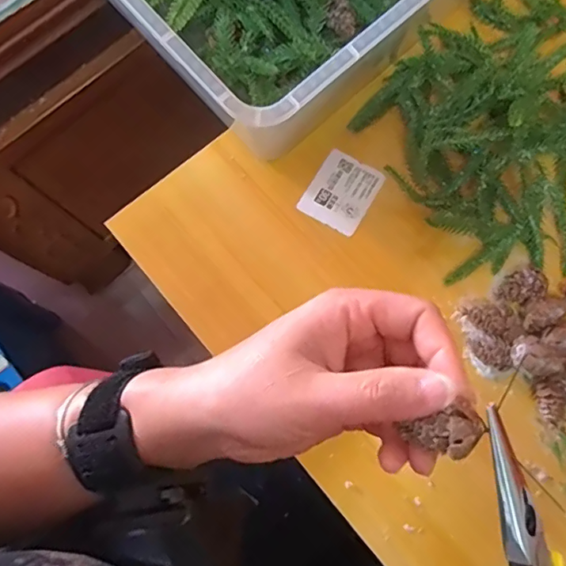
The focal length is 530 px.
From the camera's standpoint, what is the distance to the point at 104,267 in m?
0.865

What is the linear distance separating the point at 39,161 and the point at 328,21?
42.2 cm

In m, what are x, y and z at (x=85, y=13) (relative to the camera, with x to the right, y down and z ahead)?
(-0.180, -0.250, 0.502)

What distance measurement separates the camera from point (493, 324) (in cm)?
34.6

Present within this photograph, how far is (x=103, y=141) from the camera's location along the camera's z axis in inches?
26.83

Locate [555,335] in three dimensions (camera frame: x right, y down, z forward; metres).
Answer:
(0.184, 0.035, 0.338)

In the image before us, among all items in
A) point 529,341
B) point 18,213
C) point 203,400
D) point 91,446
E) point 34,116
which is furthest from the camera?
point 18,213

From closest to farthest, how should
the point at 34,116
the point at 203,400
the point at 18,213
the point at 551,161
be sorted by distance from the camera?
the point at 203,400 < the point at 551,161 < the point at 34,116 < the point at 18,213

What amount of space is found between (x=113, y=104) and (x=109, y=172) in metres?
0.106

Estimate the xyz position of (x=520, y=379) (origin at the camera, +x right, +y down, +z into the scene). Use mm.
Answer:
(166, 67, 353)

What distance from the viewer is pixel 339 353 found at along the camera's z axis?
0.702 ft

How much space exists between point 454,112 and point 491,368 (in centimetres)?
18.5

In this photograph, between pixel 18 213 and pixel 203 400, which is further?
pixel 18 213

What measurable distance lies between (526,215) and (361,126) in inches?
5.66

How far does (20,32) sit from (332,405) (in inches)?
17.83

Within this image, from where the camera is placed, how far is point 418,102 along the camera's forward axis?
0.386 metres

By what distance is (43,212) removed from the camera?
68.6cm

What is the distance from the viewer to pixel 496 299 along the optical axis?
0.364 metres

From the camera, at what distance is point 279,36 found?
35.3cm

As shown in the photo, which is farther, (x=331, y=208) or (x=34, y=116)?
(x=34, y=116)

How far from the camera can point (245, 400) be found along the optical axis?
20.6 cm

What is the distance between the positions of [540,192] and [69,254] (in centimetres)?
65.8

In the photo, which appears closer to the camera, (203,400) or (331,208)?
(203,400)
